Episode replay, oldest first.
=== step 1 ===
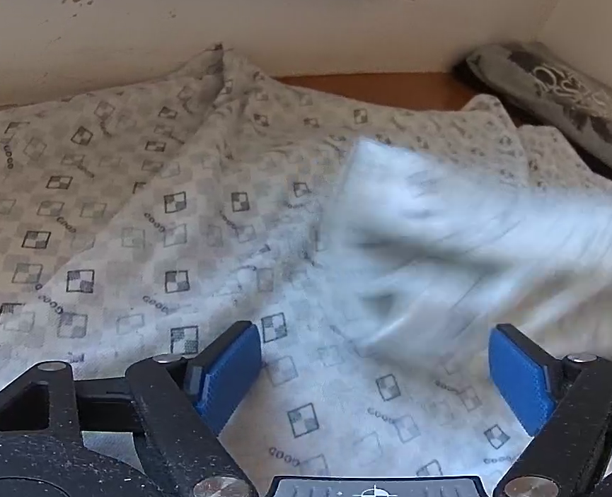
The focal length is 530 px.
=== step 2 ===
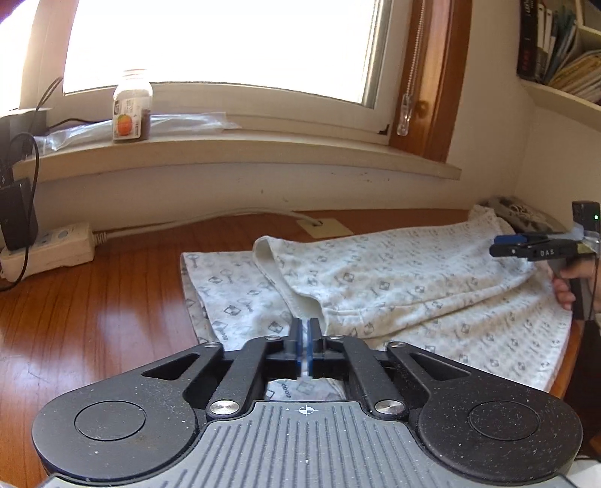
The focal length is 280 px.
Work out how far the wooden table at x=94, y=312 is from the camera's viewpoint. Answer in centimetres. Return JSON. {"estimate_cm": 17.8}
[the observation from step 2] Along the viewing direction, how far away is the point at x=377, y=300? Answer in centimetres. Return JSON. {"estimate_cm": 23.4}
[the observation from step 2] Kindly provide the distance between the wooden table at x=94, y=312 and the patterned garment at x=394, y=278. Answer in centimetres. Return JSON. {"estimate_cm": 27.4}
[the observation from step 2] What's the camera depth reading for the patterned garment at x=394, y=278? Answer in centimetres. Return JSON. {"estimate_cm": 26.3}
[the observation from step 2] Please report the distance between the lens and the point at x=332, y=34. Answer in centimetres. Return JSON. {"estimate_cm": 41.0}
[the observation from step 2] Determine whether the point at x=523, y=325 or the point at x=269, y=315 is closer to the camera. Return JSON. {"estimate": "point at x=269, y=315"}
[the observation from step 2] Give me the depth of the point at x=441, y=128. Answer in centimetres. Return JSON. {"estimate_cm": 47.2}
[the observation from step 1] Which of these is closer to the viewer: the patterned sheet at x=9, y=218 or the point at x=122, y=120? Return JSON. {"estimate": "patterned sheet at x=9, y=218"}
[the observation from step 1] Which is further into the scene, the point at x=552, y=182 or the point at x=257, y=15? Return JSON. {"estimate": "point at x=552, y=182"}
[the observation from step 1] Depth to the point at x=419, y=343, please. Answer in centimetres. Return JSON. {"estimate_cm": 15.4}
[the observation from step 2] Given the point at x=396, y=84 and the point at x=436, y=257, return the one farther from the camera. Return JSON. {"estimate": "point at x=396, y=84"}
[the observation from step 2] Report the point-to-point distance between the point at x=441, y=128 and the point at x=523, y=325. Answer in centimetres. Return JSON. {"estimate_cm": 40.7}
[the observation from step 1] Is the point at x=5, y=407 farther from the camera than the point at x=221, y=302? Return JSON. {"estimate": false}
